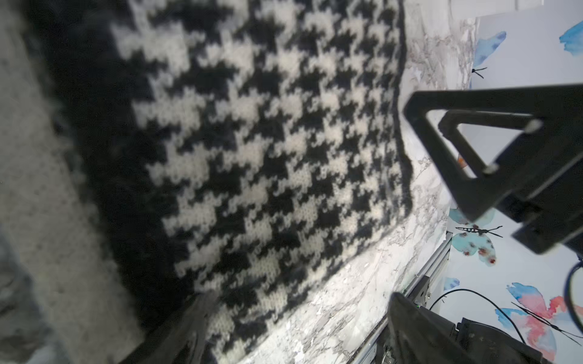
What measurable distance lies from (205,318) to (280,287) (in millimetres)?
51

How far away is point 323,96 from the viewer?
0.12 metres

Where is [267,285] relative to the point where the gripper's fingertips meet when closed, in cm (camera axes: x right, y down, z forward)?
(-1.7, 0.9, 3.4)

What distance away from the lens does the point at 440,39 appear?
279 millimetres

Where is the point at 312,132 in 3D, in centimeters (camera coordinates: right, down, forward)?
(1.1, -3.0, 12.4)

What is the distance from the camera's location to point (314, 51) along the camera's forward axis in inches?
4.44

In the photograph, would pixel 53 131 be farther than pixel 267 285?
No

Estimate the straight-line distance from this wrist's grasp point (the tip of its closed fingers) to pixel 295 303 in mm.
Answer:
64

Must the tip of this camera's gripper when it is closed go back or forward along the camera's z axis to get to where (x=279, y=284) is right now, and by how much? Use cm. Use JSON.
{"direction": "forward", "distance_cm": 4.1}

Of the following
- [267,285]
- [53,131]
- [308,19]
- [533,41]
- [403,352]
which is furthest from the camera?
[533,41]

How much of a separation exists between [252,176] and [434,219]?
440 mm

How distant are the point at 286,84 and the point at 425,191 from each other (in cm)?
33.4

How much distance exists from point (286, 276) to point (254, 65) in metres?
0.12

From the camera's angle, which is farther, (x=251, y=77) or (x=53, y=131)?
(x=251, y=77)

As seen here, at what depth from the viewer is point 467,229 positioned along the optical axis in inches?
20.60

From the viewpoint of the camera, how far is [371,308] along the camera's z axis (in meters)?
0.26

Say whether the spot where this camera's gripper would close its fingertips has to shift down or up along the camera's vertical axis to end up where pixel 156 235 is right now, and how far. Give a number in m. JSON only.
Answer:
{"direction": "up", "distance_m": 0.031}

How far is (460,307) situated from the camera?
1.813ft

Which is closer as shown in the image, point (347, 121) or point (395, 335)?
point (395, 335)

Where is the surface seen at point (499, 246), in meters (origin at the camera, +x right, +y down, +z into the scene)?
(0.484, 0.134, 0.479)

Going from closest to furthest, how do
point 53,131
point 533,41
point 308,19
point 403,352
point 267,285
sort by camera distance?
1. point 53,131
2. point 403,352
3. point 308,19
4. point 267,285
5. point 533,41

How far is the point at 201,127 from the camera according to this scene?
85 mm

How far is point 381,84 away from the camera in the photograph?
0.534ft

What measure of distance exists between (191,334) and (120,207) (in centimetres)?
5.7

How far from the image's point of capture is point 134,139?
2.86 inches

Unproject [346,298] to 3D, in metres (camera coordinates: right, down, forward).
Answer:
(0.054, 0.110, 0.213)

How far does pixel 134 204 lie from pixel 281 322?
124mm
